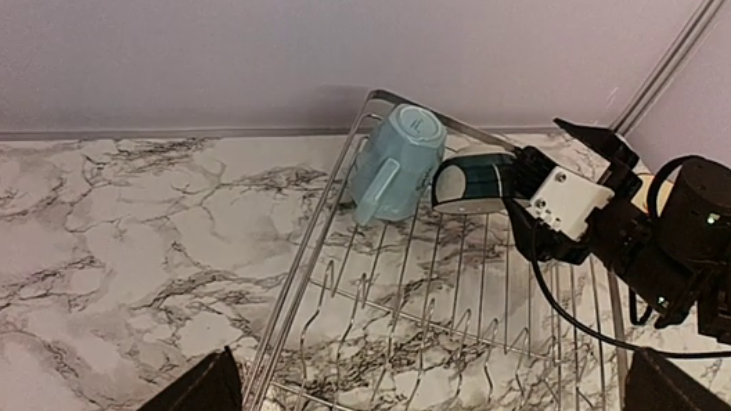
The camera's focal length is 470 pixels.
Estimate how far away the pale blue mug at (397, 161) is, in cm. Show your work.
True size ≈ 13.1 cm
Edge pixels: (364, 224), (425, 110)
Size in the image = √((425 − 364)² + (224 − 110)²) = 129 px
Depth = focal length × true size ÷ size in the image = 470 × 13.1 ÷ 129 = 47.7 cm
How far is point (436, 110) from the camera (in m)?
0.70
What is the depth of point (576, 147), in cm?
83.2
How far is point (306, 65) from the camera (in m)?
0.54
